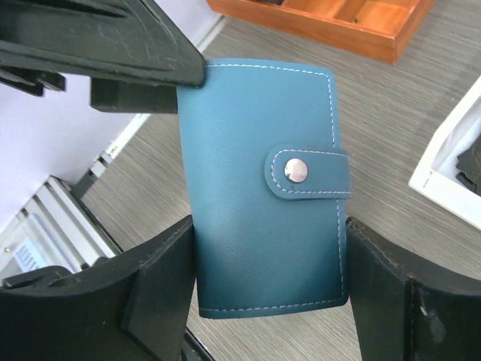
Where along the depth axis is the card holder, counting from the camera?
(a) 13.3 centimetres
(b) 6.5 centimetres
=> (a) 13.3 centimetres
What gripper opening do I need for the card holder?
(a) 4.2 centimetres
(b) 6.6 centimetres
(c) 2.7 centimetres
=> (b) 6.6 centimetres
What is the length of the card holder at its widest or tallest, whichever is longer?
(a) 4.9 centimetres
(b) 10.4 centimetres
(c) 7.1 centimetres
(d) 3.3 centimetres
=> (b) 10.4 centimetres
